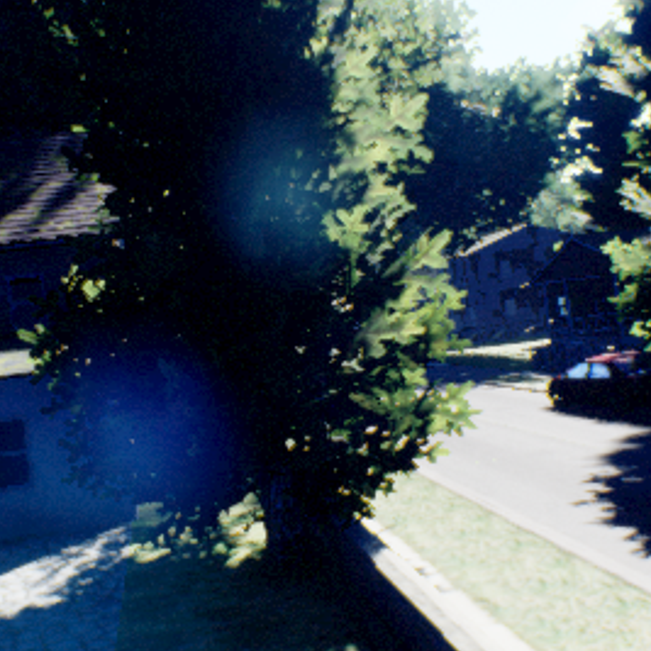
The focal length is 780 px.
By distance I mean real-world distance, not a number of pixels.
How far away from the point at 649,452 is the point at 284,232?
38.1 ft

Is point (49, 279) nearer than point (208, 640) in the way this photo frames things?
No

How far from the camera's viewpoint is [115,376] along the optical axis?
11393mm

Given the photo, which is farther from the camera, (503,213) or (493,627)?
(503,213)

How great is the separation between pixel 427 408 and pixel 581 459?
8.30 m

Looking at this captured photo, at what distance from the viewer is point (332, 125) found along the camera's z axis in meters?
12.0

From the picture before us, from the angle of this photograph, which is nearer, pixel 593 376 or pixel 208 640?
pixel 208 640

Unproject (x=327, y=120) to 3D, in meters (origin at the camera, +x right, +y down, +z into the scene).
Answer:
(-0.02, -3.03, 11.52)

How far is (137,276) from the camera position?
39.8 feet

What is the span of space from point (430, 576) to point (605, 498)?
5.19 m

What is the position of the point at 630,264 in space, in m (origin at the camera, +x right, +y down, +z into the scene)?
(9.99, -2.08, 27.74)

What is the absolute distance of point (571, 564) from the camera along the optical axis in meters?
11.3

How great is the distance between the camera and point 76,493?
1633cm

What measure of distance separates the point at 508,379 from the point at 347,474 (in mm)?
26585

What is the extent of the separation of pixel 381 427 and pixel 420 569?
2.07 meters

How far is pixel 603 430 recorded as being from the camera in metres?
22.0

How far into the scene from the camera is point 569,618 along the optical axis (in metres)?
9.47

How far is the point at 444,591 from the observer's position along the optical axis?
34.9ft

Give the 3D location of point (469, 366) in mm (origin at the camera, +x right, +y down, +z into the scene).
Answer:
(8121, 2377, 47452)

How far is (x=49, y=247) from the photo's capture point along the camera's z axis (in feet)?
68.9

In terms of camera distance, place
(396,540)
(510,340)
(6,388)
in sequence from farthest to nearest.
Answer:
(510,340) → (6,388) → (396,540)

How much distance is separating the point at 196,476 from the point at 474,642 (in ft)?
18.5

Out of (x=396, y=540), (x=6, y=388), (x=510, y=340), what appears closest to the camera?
(x=396, y=540)
